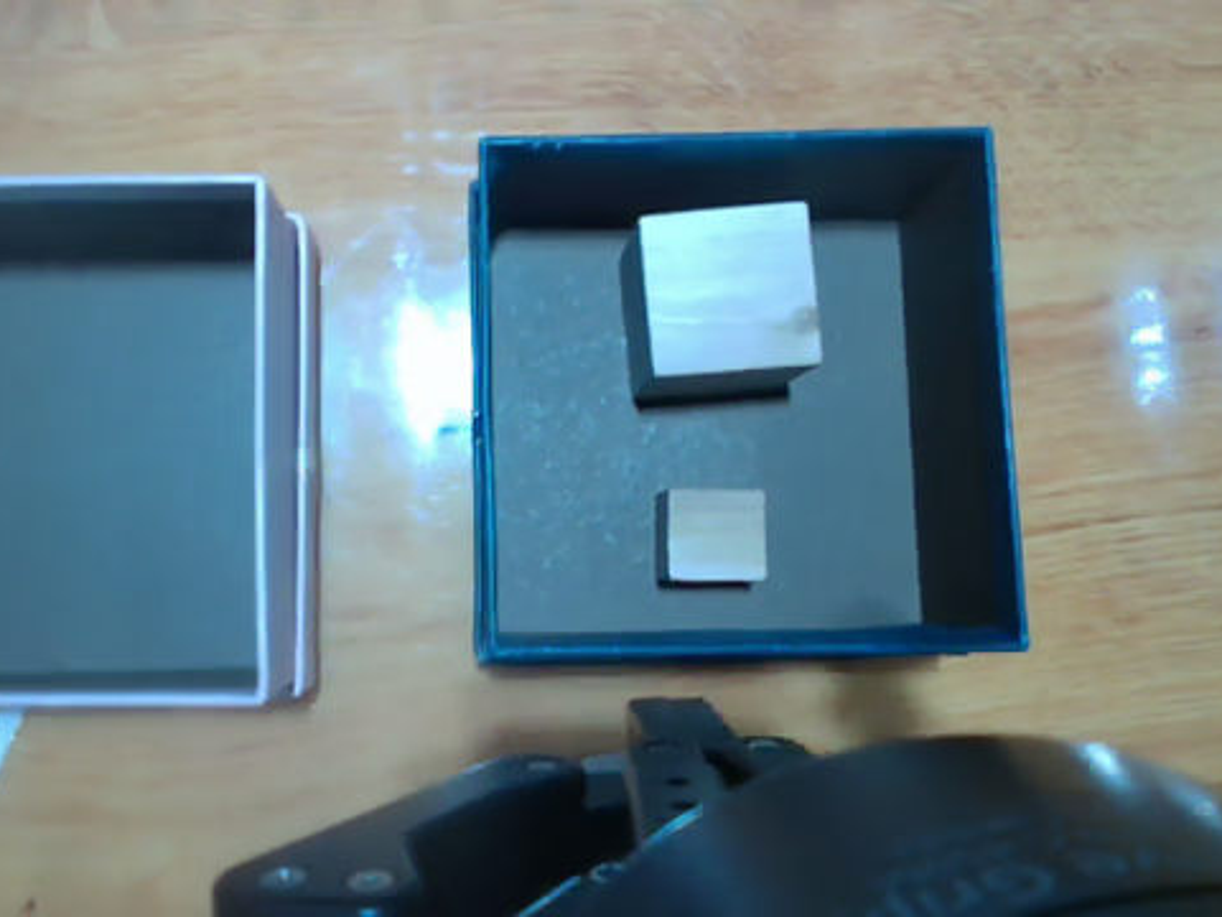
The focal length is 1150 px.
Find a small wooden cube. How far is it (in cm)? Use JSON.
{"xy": [709, 520], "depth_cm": 35.6}
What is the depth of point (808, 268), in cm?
34.4
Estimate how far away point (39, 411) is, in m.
0.39
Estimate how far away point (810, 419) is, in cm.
38.9
